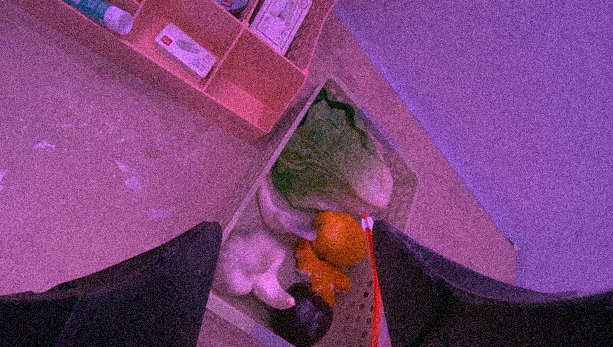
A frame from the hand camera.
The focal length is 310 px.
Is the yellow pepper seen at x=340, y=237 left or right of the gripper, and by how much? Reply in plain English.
I'd say 4.2 centimeters right.

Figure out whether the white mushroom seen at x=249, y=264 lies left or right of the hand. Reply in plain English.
Left.

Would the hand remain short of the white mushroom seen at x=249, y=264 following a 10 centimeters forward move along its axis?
no

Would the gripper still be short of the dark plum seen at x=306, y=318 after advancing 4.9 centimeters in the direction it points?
no

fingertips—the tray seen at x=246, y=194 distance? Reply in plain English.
That's about 14.0 centimeters.

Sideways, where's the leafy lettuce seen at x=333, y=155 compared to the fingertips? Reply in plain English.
About 3.3 centimeters right.

